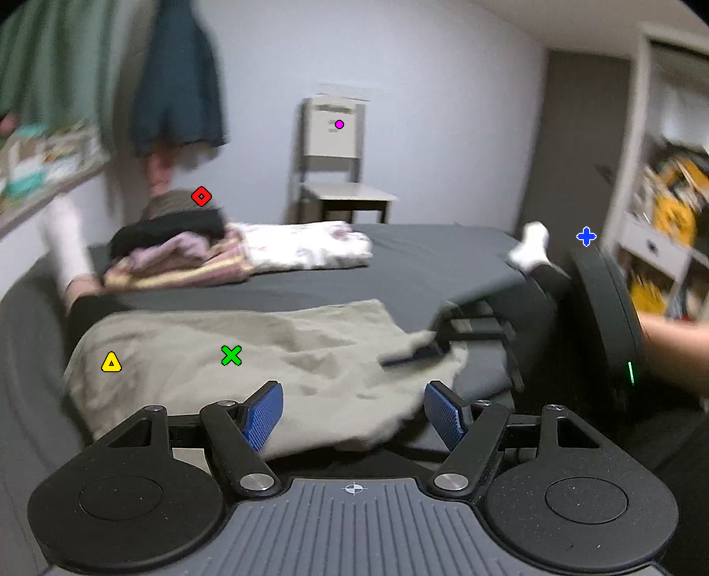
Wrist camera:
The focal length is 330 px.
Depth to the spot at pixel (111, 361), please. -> About 0.24m.
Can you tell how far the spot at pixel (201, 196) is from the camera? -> About 1.64m.
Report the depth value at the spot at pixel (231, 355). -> About 0.26m.
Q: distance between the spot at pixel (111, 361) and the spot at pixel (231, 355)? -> About 0.12m.
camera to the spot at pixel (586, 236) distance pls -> About 2.18m.
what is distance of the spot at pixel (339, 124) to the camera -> About 1.73m.
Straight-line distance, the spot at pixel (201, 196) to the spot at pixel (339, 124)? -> About 0.89m.
